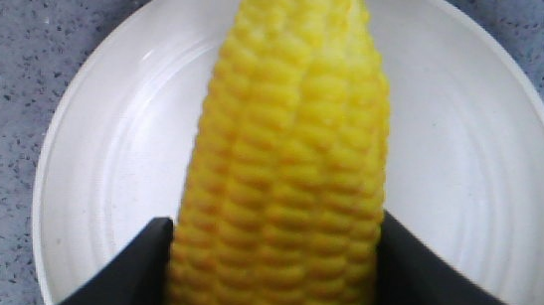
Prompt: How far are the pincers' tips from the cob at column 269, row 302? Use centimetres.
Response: 3.2 centimetres.

